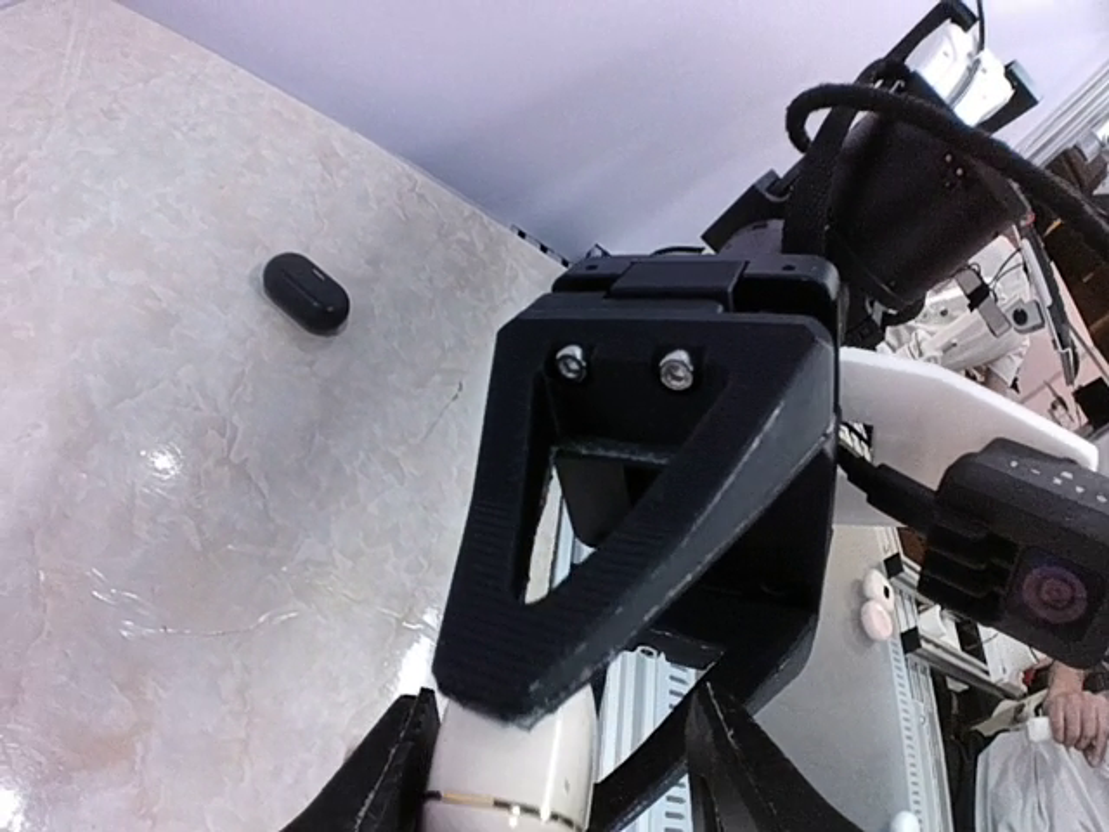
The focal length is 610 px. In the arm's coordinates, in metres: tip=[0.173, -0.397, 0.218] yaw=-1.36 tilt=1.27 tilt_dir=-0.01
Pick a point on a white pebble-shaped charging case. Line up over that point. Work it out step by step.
White pebble-shaped charging case: at (512, 770)
Where the gripper would land: (294, 794)
Gap right in the image ≈ -0.019 m (as if seen from straight overhead; perspective puts the point's pixel right of the landing spot)
Gap up in the image ≈ -0.012 m (as if seen from straight overhead; perspective puts the point's pixel above the landing spot)
Image right, in the arm's axes = (cos(yaw), sin(yaw)) = (cos(-1.36), sin(-1.36)) = (0.209, -0.978)
Image up, in the arm's axes = (-sin(yaw), cos(yaw)) = (0.978, 0.209)
Move = gap right · image right + gap up · image up = -0.019 · (0.209, -0.978) + (-0.012) · (0.978, 0.209) = (-0.016, 0.016) m
Goal = tip + move = (0.173, -0.397) + (-0.016, 0.016) = (0.157, -0.381) m
Distance to move = √((-0.016)² + 0.016²) = 0.023 m
Lined up before the move (within 0.02 m)? 0.023 ≥ 0.02, so no
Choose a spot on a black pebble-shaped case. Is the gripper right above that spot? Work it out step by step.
Black pebble-shaped case: at (307, 292)
Where the gripper would land: (294, 794)
Gap right in the image ≈ -0.068 m (as if seen from straight overhead; perspective puts the point's pixel right of the landing spot)
Gap up in the image ≈ 0.285 m
Image right, in the arm's axes = (cos(yaw), sin(yaw)) = (cos(-1.36), sin(-1.36)) = (0.209, -0.978)
Image up, in the arm's axes = (-sin(yaw), cos(yaw)) = (0.978, 0.209)
Move = gap right · image right + gap up · image up = -0.068 · (0.209, -0.978) + 0.285 · (0.978, 0.209) = (0.265, 0.126) m
Goal = tip + move = (0.173, -0.397) + (0.265, 0.126) = (0.438, -0.271) m
Distance to move = √(0.265² + 0.126²) = 0.293 m
Lined up (within 0.02 m)? 0.293 ≥ 0.02, so no
